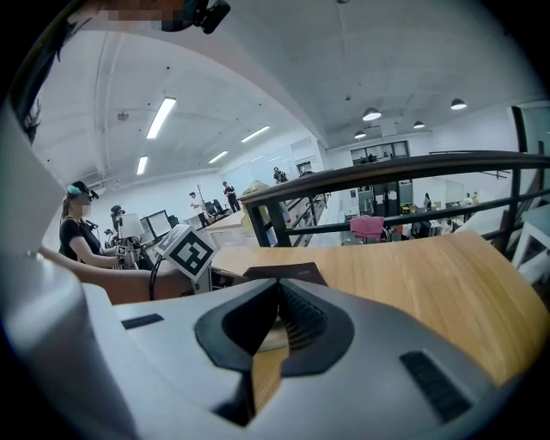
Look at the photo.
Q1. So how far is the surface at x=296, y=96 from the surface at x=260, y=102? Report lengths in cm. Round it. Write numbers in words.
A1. two hundred thirty-nine centimetres

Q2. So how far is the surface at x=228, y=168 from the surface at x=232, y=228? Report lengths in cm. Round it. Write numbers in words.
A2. five hundred sixty-two centimetres

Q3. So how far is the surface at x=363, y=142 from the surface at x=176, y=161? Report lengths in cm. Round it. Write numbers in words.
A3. eight hundred fourteen centimetres

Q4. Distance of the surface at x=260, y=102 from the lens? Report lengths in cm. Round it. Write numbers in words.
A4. three hundred twenty-one centimetres

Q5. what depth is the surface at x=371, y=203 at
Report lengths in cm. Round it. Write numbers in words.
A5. five hundred twenty-three centimetres

